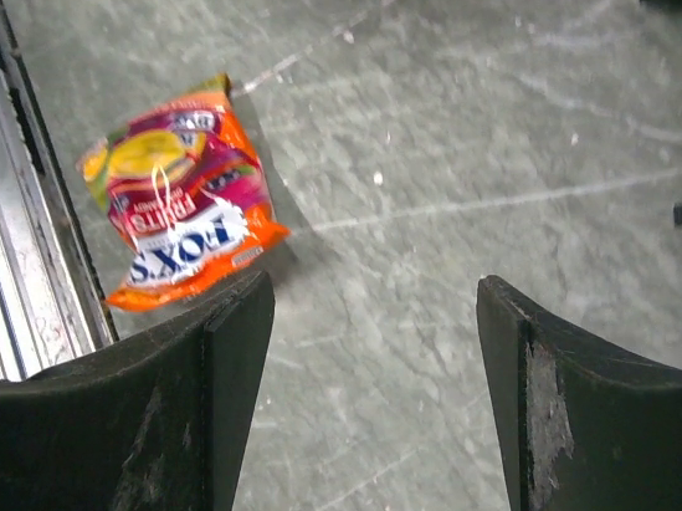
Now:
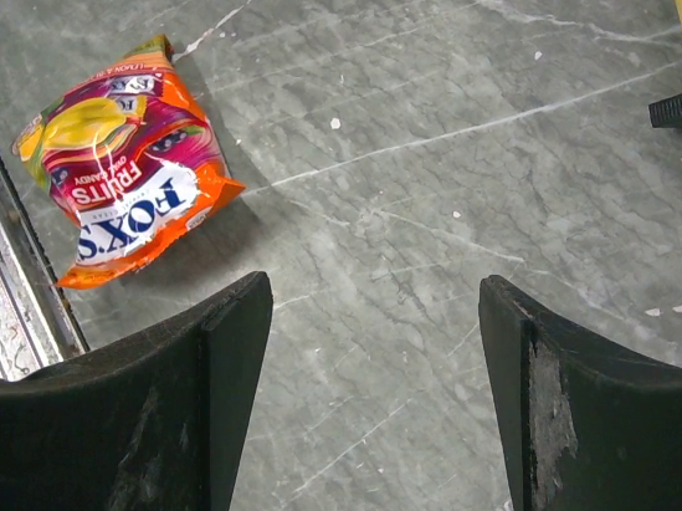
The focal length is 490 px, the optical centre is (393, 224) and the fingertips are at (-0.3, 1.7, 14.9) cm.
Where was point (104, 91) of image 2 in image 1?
[168, 125]
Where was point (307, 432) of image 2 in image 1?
[323, 464]
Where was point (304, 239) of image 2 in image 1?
[338, 284]
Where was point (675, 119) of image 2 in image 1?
out of view
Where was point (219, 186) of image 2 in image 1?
[267, 230]
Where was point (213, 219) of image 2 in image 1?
[257, 259]
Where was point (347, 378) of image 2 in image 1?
[365, 419]
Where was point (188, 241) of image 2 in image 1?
[232, 277]
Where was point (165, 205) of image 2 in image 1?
[215, 241]
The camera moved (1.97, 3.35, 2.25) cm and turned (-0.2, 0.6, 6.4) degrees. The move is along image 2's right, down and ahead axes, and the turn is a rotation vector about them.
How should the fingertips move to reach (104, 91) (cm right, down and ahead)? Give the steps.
Same point in image 1: (168, 125)
Lens distortion: small
With the camera's turn undone = (168, 125) rotated by (0.2, -0.6, -6.4) degrees = (152, 149)
Shift in y = 149 - 91 = 58 px
Pixels from centre = 149 - 224 = -75 px
Depth = (focal length × move down - pixels from centre × move ahead) / shift = (490 × 3.35 - (-75) × 2.25) / 58 = (1641.5 - (-168.75)) / 58 = 1810.25 / 58 = 31.2 cm
Right of the camera ≈ -18.6 cm
Down from the camera ≈ -8.5 cm
From the fingertips = (right, down, depth) - fingertips = (-18.6, -8.5, 31.2) - (-0.3, 1.7, 14.9) = (-18.3, -10.2, 16.3) cm
If I closed now, would that point be between the fingertips? no
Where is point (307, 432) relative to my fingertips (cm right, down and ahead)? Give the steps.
Same point in image 1: (323, 464)
Lens distortion: small
With the camera's turn undone = (323, 464) rotated by (0.2, -0.6, -6.4) degrees = (345, 469)
Shift in x = 345 - 307 = 38 px
Pixels from centre = 345 - 393 = -48 px
Depth = (focal length × move right - pixels from centre × move ahead) / shift = (490 × 1.97 - (-48) × 2.25) / 38 = (965.3 - (-108)) / 38 = 1073.3 / 38 = 28.2 cm
Right of the camera = (x - centre x) × depth / focal length = (307 - 393) × 28.2 / 490 = -4.9 cm
Down from the camera = (y - centre y) × depth / focal length = (432 - 224) × 28.2 / 490 = 12.0 cm
From the fingertips = (right, down, depth) - fingertips = (-4.9, 12.0, 28.2) - (-0.3, 1.7, 14.9) = (-4.6, 10.3, 13.3) cm
If I closed now, would that point be between the fingertips? no
